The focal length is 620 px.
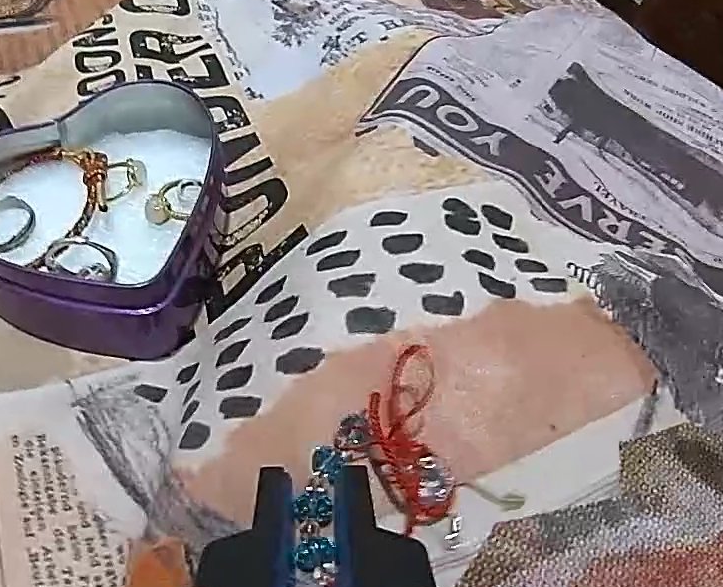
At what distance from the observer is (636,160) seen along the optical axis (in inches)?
9.49

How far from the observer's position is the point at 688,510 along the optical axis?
117 millimetres

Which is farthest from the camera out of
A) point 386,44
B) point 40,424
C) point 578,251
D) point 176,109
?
point 386,44

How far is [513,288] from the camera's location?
0.161 meters

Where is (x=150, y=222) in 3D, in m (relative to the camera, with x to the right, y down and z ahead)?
(-0.064, -0.022, 0.179)

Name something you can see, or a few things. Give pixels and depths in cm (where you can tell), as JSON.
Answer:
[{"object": "red thread bracelet", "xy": [406, 451]}, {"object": "gold chain", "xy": [93, 169]}, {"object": "printed bedspread", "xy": [517, 190], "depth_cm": 19.1}, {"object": "blue-bead bracelet", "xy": [316, 511]}, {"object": "purple heart-shaped tin", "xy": [158, 314], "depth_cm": 16.9}]

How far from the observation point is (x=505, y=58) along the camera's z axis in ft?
0.886

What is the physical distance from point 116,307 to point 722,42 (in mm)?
2042

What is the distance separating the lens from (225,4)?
0.319 metres

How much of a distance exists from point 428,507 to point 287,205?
0.384ft

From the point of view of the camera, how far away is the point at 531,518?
4.61 inches

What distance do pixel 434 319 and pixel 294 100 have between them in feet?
0.479

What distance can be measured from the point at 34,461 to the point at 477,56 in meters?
0.235

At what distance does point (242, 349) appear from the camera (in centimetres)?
15.6

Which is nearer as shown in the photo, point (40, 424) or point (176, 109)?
point (40, 424)

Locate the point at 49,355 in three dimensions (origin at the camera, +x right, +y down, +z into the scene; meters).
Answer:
(-0.099, 0.019, 0.176)

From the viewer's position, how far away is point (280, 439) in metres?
0.128

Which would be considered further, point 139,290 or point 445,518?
point 139,290
